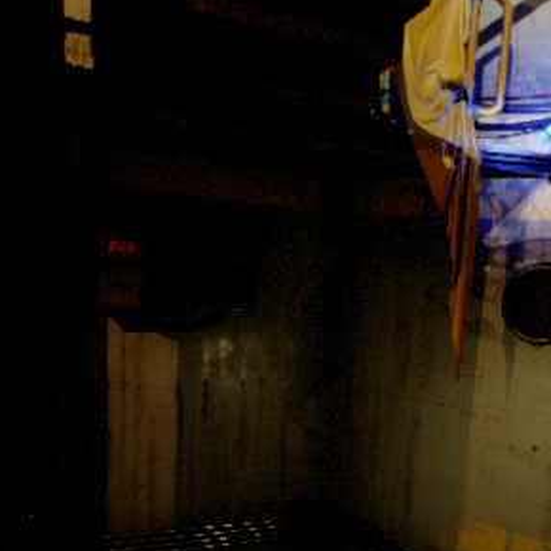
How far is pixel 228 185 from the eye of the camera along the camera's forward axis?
282 inches

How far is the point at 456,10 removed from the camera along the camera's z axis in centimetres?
565

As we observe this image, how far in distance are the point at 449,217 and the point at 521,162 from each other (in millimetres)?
928

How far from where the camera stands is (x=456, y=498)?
6.36m

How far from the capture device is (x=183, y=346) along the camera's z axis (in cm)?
710

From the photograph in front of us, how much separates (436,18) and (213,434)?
16.1 feet

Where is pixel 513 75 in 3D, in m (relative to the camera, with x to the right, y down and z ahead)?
(2.41, -1.97, 6.18)

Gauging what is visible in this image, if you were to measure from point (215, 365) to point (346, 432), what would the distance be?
1.80 metres

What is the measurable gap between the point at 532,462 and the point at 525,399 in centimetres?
67

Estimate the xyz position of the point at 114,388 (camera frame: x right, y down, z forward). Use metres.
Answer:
(-1.71, 1.30, 6.94)

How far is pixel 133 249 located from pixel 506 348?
13.0 feet

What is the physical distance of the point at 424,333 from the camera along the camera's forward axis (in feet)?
22.0

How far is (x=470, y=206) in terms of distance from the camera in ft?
18.1

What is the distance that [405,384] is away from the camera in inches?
270

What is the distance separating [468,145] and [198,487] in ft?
15.9

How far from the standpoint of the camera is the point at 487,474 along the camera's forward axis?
20.1 feet

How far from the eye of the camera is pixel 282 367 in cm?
738

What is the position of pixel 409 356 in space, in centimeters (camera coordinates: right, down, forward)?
(156, 96, 683)
